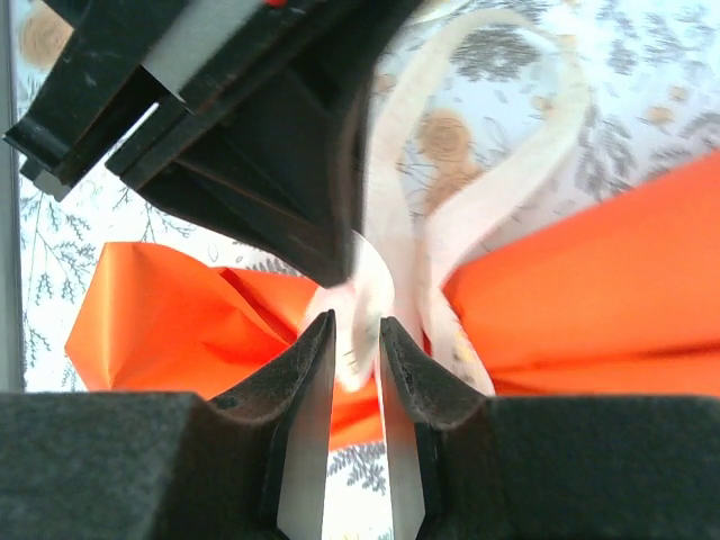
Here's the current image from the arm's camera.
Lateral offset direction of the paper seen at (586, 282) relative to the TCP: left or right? Right
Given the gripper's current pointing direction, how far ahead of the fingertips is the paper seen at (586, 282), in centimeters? 2.9 cm
